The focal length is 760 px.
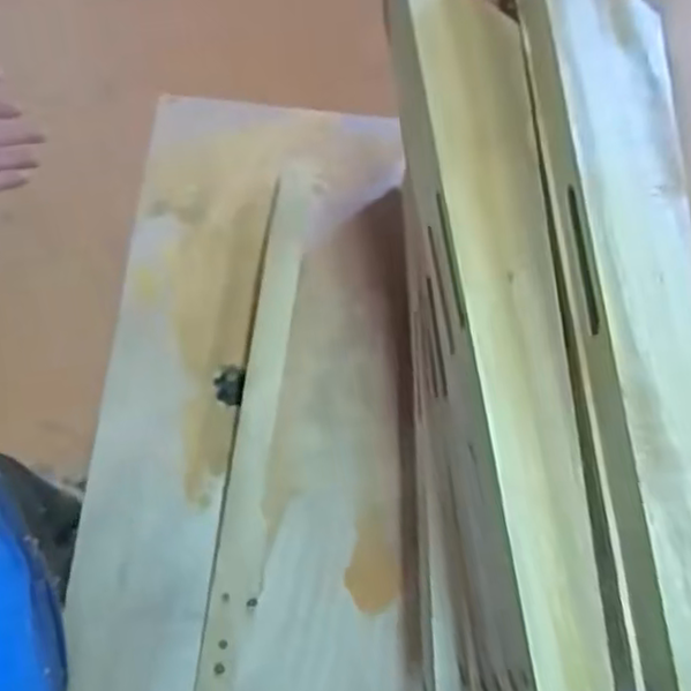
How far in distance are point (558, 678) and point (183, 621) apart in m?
0.365

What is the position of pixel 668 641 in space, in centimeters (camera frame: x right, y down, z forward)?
(16.4, 15.3, 39.7)

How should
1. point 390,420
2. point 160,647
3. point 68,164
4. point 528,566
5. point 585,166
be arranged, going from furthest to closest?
point 68,164 > point 390,420 > point 160,647 > point 585,166 > point 528,566

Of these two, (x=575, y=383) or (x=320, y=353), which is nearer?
(x=575, y=383)

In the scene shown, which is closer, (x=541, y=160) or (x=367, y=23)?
(x=541, y=160)

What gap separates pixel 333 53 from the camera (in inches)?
77.78

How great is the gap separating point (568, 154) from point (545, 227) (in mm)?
51

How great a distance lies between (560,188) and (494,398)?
0.481ft

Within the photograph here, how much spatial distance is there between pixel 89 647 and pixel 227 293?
1.243 ft

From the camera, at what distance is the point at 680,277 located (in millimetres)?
498

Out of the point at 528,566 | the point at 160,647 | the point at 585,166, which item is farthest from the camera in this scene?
the point at 160,647

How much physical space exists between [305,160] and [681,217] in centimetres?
47.1

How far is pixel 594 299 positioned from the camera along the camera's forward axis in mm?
496

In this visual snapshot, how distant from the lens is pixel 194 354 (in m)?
0.773

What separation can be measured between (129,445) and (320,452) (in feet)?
0.627

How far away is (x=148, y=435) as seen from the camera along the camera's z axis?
733mm

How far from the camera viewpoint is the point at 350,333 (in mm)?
813

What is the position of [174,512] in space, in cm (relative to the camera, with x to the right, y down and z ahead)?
(-16.6, 16.3, 70.8)

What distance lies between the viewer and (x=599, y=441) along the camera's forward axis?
0.460 metres

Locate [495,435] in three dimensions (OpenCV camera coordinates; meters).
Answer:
(0.092, 0.058, 0.488)

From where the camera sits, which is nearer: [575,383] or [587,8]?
[575,383]

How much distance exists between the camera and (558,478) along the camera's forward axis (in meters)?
0.463

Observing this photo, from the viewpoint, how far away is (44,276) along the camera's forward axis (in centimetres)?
156.0
